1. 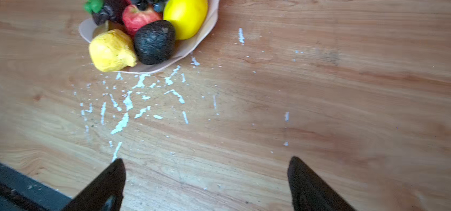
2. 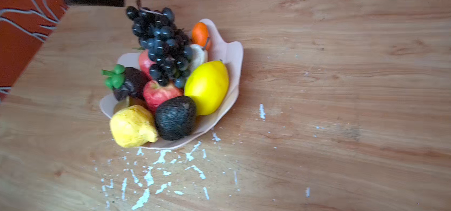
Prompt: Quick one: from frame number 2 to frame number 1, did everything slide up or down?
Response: Up

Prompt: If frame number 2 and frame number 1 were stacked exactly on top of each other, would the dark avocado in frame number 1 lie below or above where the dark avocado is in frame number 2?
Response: Above

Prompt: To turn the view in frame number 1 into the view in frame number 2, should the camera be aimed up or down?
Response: Up

